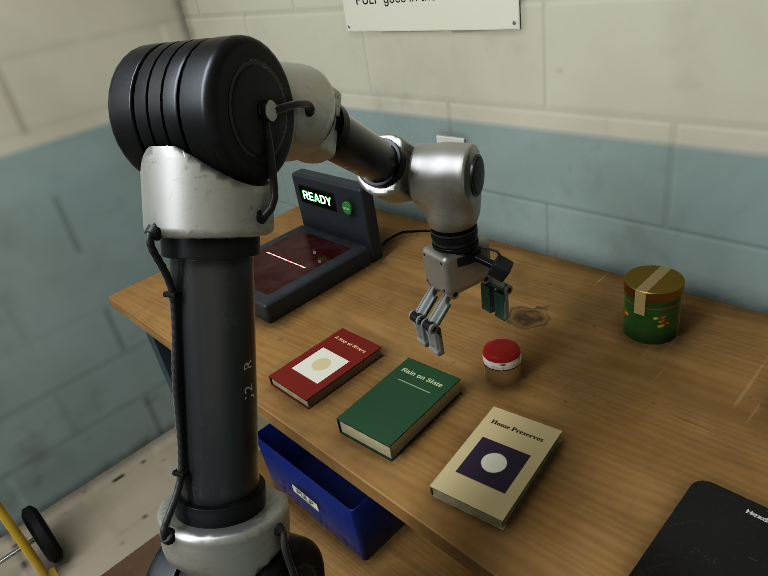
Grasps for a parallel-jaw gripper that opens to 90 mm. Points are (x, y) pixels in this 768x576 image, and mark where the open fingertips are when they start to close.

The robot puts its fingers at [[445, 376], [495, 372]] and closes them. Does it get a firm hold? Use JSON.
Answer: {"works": false, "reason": "finger_hits_object"}

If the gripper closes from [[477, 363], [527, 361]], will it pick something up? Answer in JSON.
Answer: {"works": true}

